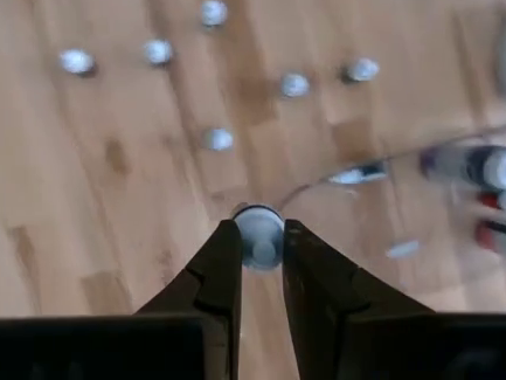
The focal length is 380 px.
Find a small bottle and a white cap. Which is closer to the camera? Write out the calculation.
Small bottle: at (492, 167), depth ≈ 26.8 cm
White cap: at (157, 48), depth ≈ 30.6 cm
Compare the depths: 26.8 < 30.6
Answer: small bottle
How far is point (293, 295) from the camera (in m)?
0.08
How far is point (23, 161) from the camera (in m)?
0.34
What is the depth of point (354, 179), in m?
0.34
